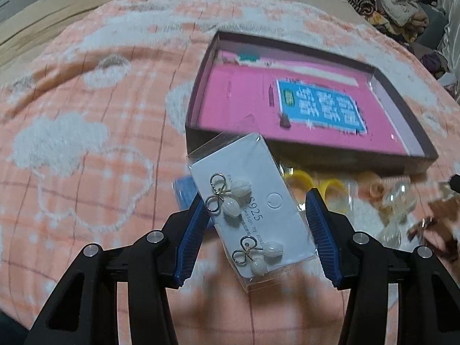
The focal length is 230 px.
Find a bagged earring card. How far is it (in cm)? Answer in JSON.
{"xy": [260, 223], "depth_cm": 9.5}
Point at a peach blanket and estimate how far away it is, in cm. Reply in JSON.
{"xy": [76, 156], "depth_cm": 17.1}
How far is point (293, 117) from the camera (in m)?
0.266
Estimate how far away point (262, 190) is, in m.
0.098
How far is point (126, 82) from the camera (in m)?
0.258
